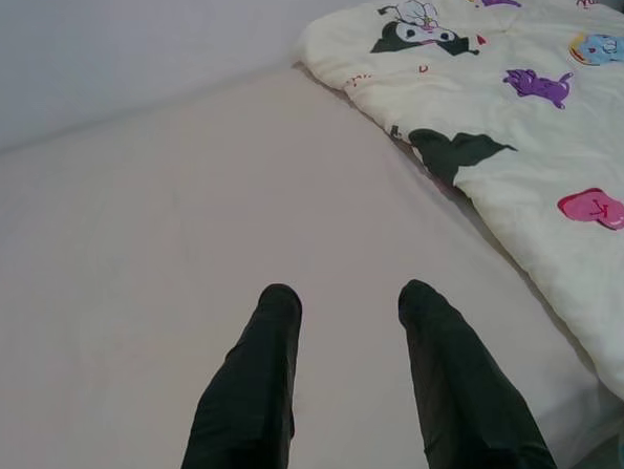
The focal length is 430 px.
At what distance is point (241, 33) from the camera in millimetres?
876

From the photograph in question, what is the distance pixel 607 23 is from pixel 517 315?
72.1 cm

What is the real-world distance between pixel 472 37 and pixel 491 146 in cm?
37.4

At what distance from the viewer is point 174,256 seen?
1.923 ft

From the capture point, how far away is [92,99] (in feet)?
2.812

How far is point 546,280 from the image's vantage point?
0.442 m

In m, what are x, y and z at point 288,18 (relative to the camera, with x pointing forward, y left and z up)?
(0.892, 0.048, 0.452)

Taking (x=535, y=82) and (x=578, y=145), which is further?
(x=535, y=82)

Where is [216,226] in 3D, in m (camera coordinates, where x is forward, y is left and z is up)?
(0.617, 0.137, 0.012)

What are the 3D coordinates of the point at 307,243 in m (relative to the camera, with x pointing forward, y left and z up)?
(0.567, 0.005, -0.013)

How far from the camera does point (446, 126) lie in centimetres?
61.7

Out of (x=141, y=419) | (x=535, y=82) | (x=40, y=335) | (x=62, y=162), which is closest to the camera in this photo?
(x=141, y=419)

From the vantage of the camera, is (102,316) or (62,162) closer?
(102,316)

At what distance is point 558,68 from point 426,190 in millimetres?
357

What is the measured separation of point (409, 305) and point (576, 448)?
18.14 inches

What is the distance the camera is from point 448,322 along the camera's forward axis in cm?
8.3

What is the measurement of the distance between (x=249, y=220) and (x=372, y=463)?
35.7 cm

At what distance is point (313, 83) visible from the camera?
868 millimetres

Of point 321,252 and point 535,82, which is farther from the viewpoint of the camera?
point 535,82

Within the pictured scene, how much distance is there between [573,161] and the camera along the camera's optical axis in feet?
1.794

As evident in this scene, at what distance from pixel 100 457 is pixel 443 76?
0.716 metres

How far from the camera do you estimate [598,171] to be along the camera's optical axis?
0.525 metres

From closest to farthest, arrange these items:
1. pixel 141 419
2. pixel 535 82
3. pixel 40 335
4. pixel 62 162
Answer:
pixel 141 419 → pixel 40 335 → pixel 535 82 → pixel 62 162
